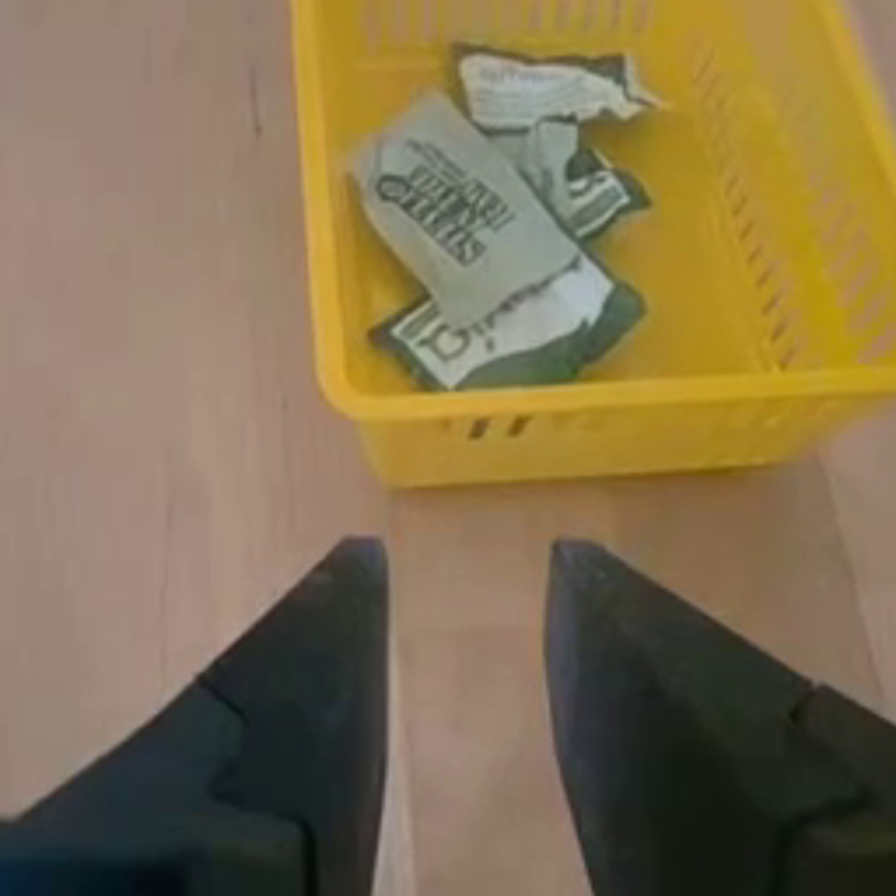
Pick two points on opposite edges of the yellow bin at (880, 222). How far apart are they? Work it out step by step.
Real size ≈ 11.3 cm
Edge pixels: (303, 168), (893, 132)
Size in the image = √((893 - 303)² + (168 - 132)²) = 591 px
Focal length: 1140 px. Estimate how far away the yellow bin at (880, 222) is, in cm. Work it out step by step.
Distance = focal length · real size / size in the image = 1140 · 11.3 / 591 = 21.8 cm
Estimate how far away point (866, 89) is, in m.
0.222
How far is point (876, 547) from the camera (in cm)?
23.4
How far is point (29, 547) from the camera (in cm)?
23.0
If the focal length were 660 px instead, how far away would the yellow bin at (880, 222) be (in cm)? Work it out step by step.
Distance = focal length · real size / size in the image = 660 · 11.3 / 591 = 12.6 cm
